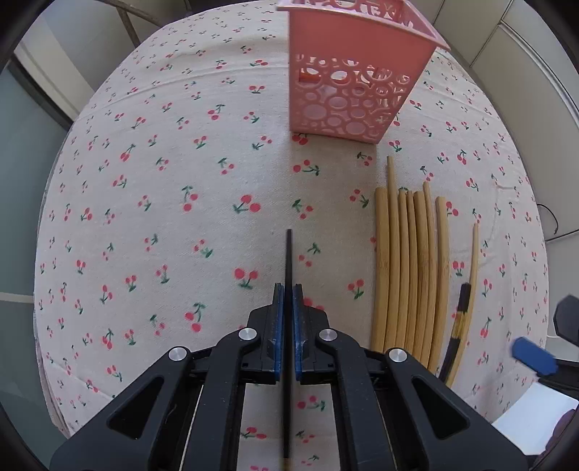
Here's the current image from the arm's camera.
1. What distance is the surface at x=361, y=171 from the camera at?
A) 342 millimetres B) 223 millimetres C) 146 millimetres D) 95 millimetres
C)
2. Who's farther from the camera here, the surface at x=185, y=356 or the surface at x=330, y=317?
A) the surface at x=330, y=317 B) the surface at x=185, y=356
A)
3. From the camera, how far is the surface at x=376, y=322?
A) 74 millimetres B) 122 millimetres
B)
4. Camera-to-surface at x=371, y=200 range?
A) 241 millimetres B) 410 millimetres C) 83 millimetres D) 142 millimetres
D)
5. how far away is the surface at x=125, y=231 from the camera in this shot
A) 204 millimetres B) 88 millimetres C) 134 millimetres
C)
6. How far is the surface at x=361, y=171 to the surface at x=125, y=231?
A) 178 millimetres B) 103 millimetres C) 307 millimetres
A)
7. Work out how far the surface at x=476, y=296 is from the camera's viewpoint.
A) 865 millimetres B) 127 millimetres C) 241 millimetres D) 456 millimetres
B)
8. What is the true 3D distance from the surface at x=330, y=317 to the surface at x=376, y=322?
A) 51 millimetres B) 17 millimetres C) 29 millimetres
C)
